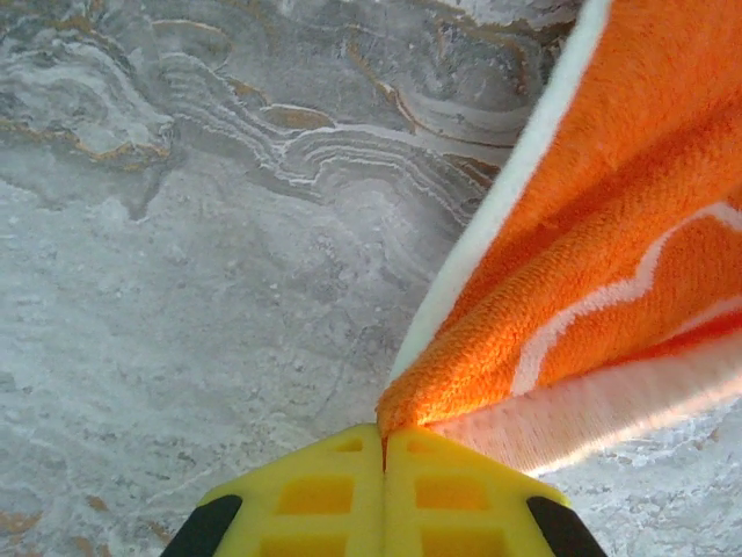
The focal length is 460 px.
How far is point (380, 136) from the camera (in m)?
0.114
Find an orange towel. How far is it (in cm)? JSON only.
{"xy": [575, 325], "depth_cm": 10.9}
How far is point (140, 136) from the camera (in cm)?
9.8
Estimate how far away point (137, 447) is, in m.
0.099
